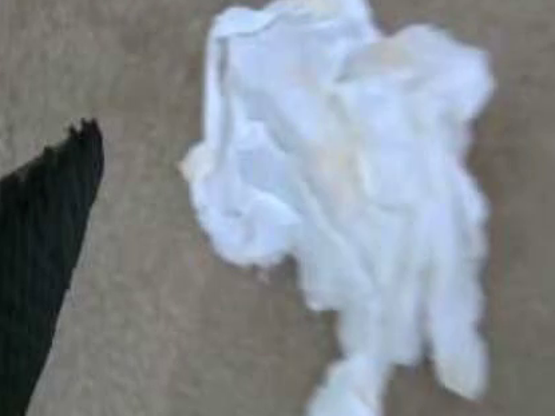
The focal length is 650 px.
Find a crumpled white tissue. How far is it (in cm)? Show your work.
Position in the image: (351, 185)
Endpoints: (215, 248), (468, 149)
Size in pixels = √((468 - 215)² + (248 - 149)²) = 272 px
Physical size ≈ 8.4 cm
Distance from the camera = focal length · physical size / size in pixels = 650 · 8.4 / 272 = 20.1 cm
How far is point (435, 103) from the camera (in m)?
0.203
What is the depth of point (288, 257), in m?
0.208
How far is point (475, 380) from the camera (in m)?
0.205
